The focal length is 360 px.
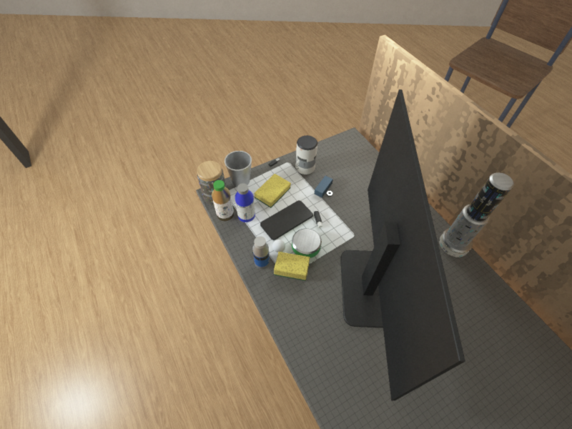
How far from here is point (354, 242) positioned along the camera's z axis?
1054 mm

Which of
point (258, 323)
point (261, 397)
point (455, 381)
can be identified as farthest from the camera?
point (258, 323)

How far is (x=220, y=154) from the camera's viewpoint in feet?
7.32

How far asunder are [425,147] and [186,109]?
1843 millimetres

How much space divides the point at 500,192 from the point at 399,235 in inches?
10.97

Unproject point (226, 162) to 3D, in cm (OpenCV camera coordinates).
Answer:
(-18.6, -16.2, 111.3)

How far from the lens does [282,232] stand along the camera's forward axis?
3.482 feet

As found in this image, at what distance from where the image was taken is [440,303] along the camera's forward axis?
52.9 cm

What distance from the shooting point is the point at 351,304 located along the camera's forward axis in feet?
3.06

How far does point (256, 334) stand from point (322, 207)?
77.1 centimetres

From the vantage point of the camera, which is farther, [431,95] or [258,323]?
[258,323]

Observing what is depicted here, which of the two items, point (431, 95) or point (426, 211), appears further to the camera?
point (431, 95)

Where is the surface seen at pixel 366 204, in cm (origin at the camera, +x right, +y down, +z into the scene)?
(25.6, -3.3, 113.6)

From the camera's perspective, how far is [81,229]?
6.239ft

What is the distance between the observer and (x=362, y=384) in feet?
2.74

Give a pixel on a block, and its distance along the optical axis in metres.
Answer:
(323, 186), 1.141 metres

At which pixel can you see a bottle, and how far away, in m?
(261,253), 0.931 m

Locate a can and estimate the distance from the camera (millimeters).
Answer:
[464, 229], 944 millimeters

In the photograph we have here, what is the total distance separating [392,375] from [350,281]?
0.912ft

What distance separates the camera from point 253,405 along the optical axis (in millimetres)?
1434
